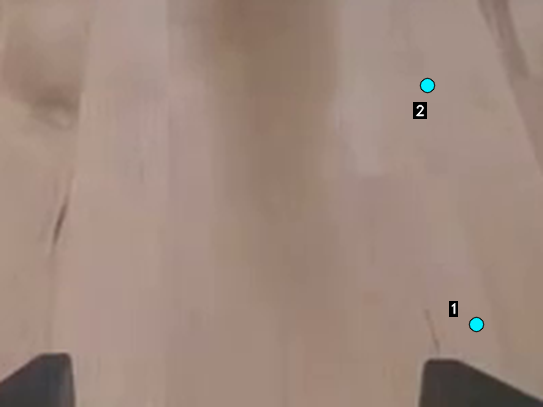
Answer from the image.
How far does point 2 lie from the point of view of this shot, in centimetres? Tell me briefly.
The camera is 51.0 centimetres from point 2.
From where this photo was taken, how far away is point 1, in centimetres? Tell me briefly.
It's about 39.0 centimetres away.
